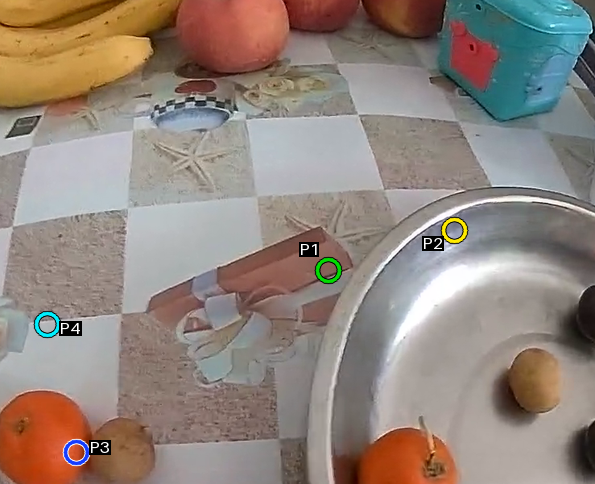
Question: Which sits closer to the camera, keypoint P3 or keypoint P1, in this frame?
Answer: Keypoint P3

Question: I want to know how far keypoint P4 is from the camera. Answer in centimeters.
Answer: 20.4 cm

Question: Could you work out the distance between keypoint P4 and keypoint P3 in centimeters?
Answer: 7.5 cm

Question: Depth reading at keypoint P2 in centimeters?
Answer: 21.3 cm

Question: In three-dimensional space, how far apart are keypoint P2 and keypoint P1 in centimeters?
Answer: 6.1 cm

